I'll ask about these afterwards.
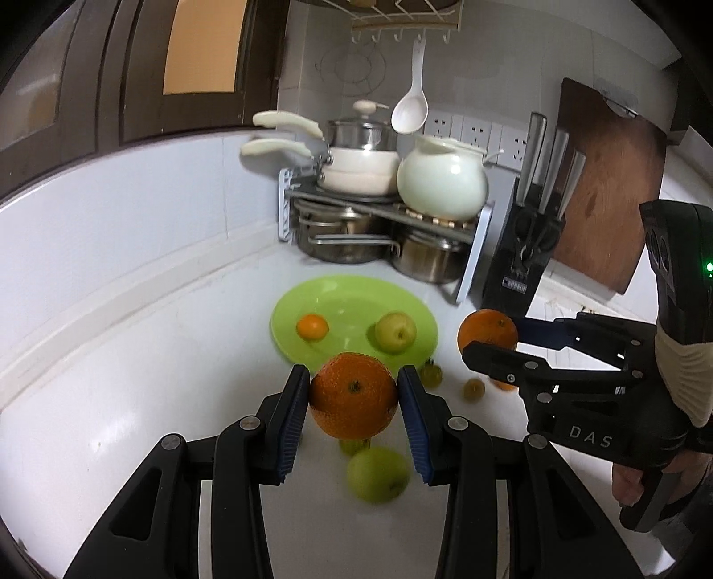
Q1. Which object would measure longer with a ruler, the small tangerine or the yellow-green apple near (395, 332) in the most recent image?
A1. The yellow-green apple

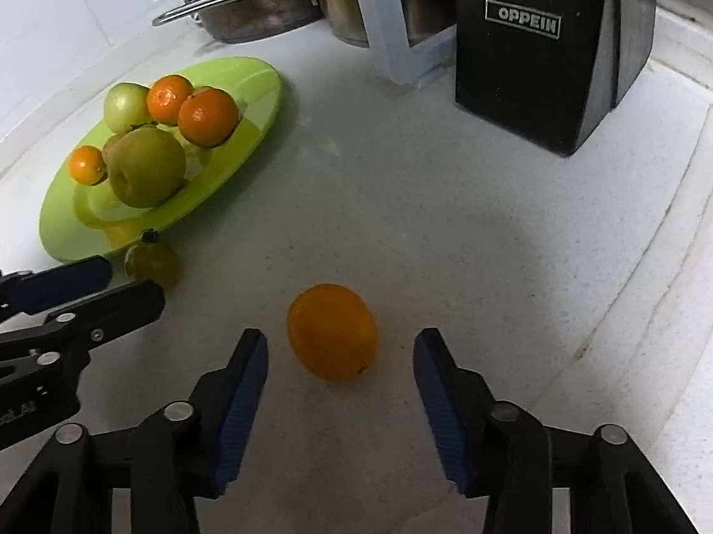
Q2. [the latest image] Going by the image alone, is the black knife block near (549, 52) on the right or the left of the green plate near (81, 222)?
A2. Right

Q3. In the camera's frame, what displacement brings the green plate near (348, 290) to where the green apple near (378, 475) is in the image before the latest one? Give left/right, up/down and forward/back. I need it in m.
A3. Right 0.027 m; down 0.145 m; back 0.268 m

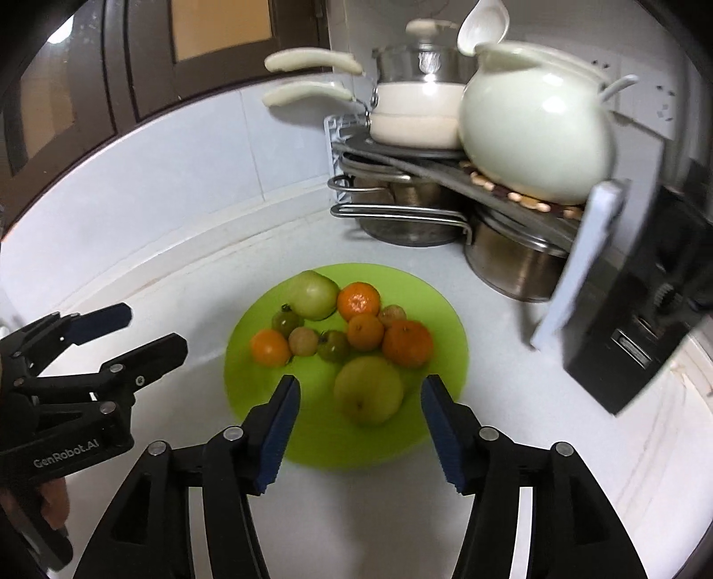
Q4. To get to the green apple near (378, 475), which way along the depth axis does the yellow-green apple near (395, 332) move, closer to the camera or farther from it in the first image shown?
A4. Closer

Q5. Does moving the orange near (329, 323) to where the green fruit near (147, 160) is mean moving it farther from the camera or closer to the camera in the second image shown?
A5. Farther

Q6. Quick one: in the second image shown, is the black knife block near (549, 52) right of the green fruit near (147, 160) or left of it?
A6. Right

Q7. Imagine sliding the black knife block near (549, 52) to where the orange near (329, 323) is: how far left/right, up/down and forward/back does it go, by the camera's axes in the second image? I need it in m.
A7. Left 0.102 m; down 0.116 m; back 0.021 m

